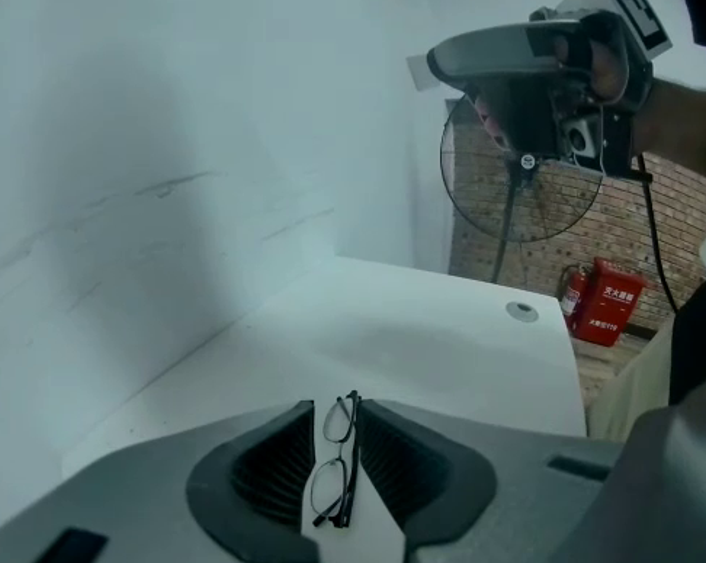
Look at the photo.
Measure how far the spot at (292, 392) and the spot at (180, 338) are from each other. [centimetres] approximately 23.8 centimetres
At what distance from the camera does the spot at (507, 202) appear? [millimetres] approximately 1036 millimetres
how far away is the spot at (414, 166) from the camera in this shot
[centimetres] approximately 114.5 centimetres
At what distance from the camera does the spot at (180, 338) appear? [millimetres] approximately 319 millimetres
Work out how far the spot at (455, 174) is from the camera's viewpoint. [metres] approximately 1.401 metres
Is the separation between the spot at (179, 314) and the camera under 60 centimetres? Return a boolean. true
